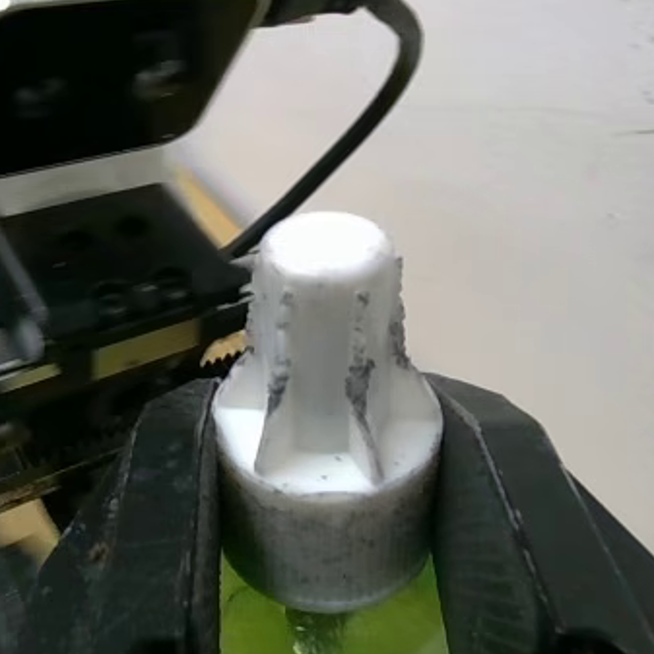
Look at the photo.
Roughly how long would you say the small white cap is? 4.2 centimetres
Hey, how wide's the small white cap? 2.4 centimetres
